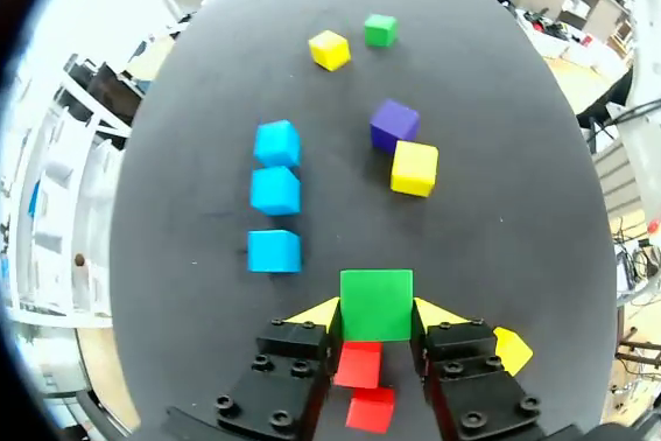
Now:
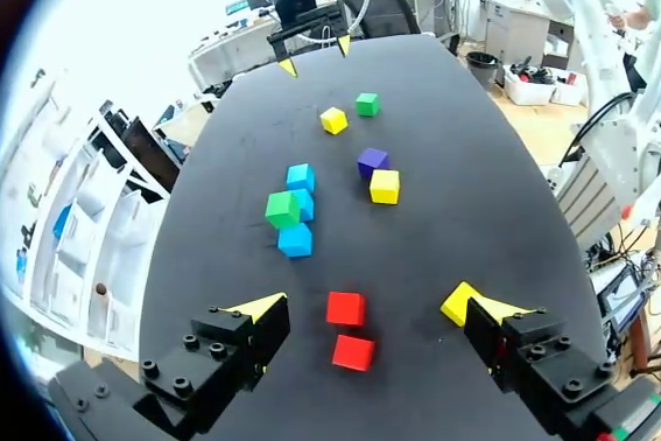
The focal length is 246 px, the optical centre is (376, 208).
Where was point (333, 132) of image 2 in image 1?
[329, 67]
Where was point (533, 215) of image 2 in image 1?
[583, 226]
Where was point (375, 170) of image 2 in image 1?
[400, 143]
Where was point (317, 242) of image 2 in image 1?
[308, 247]
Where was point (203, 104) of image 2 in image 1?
[172, 35]
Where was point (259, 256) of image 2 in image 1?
[227, 262]
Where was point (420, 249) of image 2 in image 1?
[456, 267]
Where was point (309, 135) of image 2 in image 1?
[294, 71]
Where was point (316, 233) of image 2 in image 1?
[304, 235]
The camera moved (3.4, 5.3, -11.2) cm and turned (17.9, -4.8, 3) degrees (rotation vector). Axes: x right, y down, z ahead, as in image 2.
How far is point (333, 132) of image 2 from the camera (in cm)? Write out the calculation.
Same point in image 1: (329, 67)
Lens distortion: too large to triangulate
Depth ~ 39.2 cm
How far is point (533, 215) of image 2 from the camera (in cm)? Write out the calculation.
Same point in image 1: (583, 226)
Lens distortion: too large to triangulate
Depth ~ 27.2 cm
